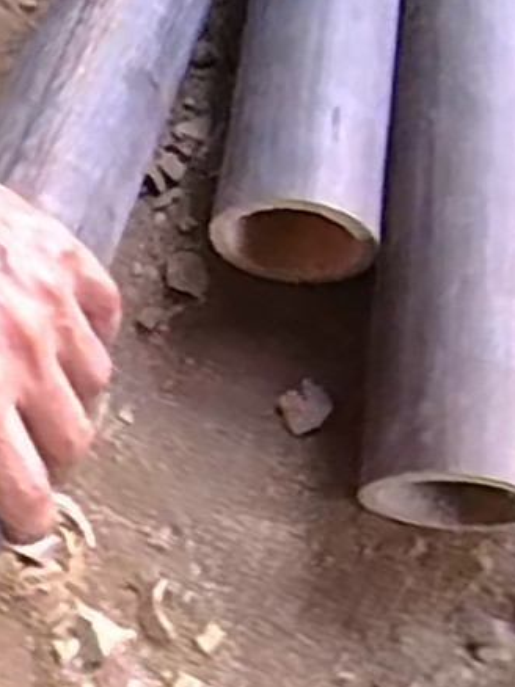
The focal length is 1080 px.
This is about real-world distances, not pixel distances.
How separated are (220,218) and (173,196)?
0.060 meters

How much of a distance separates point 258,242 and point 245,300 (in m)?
0.033

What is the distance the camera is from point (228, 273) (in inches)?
19.19

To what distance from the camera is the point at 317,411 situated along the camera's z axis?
18.74 inches

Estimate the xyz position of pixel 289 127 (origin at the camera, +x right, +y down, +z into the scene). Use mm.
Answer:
(13, -91, 450)

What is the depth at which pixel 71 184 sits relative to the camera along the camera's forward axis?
1.358 ft

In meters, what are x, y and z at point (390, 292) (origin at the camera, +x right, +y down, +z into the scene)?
(0.052, -0.021, 0.431)

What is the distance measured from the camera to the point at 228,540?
17.92 inches

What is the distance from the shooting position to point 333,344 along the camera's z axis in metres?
0.478

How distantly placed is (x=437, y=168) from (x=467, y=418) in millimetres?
107

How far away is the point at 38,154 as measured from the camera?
41.8cm

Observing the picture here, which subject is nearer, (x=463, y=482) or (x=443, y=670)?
(x=463, y=482)

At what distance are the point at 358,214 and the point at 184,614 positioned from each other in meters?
0.176

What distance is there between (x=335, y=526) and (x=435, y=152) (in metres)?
0.160

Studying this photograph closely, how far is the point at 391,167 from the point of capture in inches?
17.77

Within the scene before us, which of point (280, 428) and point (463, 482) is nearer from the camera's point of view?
point (463, 482)

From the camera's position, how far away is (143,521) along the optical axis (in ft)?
1.492

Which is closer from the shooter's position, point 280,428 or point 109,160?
point 109,160

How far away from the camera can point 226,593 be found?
44.6 cm

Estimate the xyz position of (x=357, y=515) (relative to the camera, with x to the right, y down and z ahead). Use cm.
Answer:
(4.1, 7.1, 46.1)

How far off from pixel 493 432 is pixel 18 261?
18.2 centimetres
